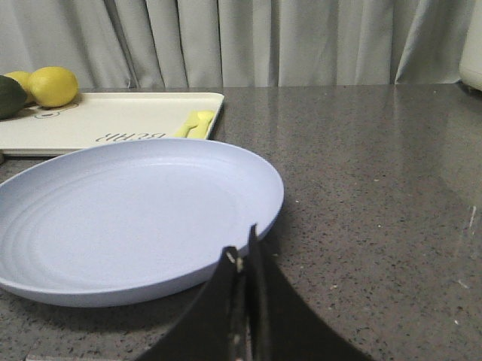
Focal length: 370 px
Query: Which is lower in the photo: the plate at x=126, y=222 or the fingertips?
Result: The fingertips are lower in the photo.
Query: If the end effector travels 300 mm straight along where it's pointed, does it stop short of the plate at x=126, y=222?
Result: No.
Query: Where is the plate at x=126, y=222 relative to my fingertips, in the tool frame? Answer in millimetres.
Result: You'd move 94 mm left, 71 mm down and 165 mm forward.
